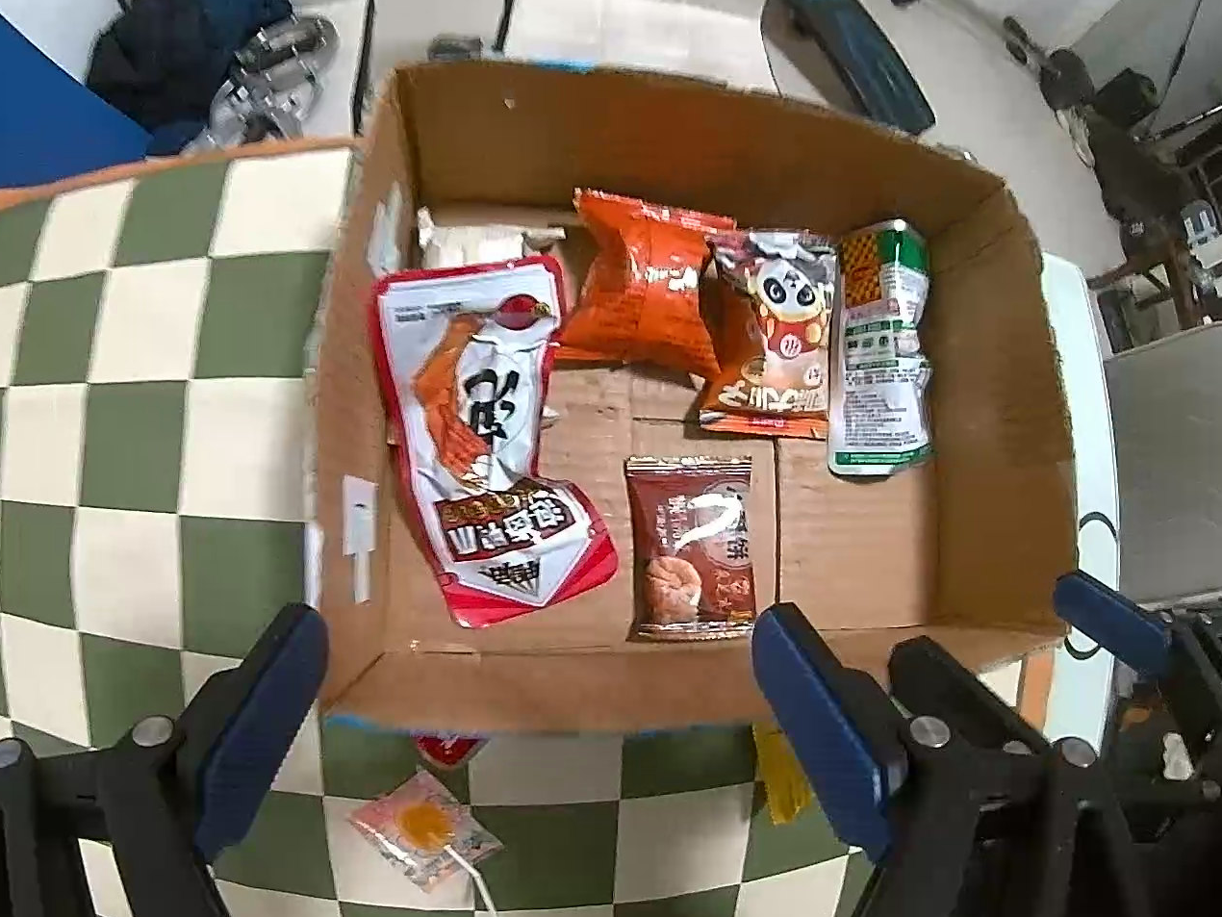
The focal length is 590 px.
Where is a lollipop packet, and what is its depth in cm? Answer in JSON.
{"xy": [426, 834], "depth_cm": 26.0}
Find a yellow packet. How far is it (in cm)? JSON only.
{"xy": [783, 773], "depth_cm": 25.9}
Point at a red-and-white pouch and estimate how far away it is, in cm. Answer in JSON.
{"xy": [485, 434], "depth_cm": 25.2}
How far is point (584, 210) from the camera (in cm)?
28.0
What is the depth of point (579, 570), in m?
0.27
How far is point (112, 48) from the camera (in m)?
0.52
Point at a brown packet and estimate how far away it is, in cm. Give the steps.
Location: (688, 549)
Endpoints: (688, 457), (693, 638)
Span in the image = √((693 - 688)² + (638 - 457)²) = 181 px
Physical span ≈ 9.0 cm
Depth = focal length × physical span / span in the image = 590 × 9.0 / 181 = 29.3 cm
